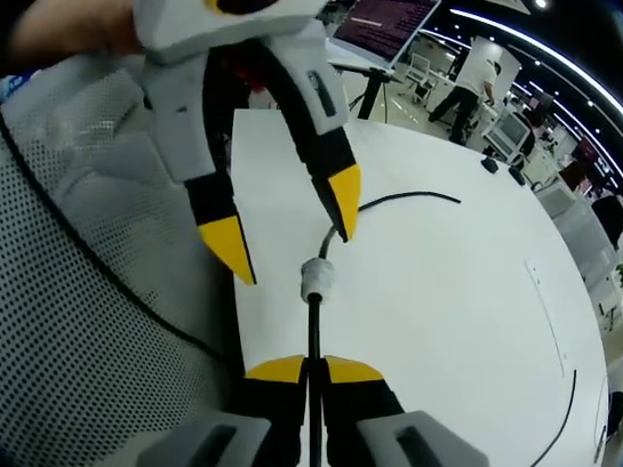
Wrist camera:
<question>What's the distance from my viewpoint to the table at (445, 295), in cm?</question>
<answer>27.6 cm.</answer>
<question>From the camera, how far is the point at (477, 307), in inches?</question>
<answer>10.8 in.</answer>
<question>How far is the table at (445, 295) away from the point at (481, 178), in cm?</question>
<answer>48.4 cm.</answer>
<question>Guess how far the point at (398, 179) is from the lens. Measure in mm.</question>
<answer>411 mm.</answer>
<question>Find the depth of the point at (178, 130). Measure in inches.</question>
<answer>3.4 in.</answer>
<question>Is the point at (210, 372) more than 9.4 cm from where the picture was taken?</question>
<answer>Yes.</answer>
